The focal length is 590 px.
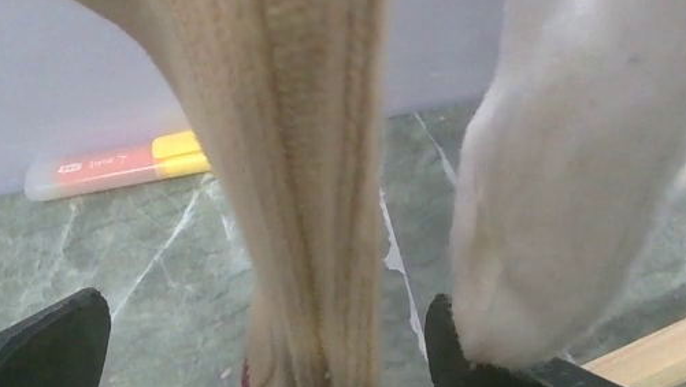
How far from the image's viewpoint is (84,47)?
0.273 meters

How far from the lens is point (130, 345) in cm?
25.7

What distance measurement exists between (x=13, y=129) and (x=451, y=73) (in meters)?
0.233

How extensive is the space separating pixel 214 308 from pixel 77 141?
12.5cm

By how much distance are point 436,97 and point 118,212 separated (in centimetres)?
18.3

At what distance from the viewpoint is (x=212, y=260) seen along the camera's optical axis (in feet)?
0.927

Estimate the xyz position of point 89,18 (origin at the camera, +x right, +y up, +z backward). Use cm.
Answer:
(-11.5, 7.9, -26.3)

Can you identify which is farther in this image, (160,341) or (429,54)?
(429,54)

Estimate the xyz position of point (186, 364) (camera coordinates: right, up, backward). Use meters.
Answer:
(-0.069, -0.075, -0.250)

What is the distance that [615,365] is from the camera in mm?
197

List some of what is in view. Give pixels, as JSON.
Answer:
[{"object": "striped sock", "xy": [314, 242]}]

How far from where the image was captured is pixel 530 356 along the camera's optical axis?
3.60 inches

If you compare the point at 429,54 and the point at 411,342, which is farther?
the point at 429,54

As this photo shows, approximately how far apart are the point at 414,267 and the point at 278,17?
22.2cm

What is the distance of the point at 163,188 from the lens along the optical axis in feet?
1.029

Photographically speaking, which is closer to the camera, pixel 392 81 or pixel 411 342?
pixel 411 342

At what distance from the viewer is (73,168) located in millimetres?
311

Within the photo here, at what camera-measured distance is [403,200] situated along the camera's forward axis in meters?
0.298
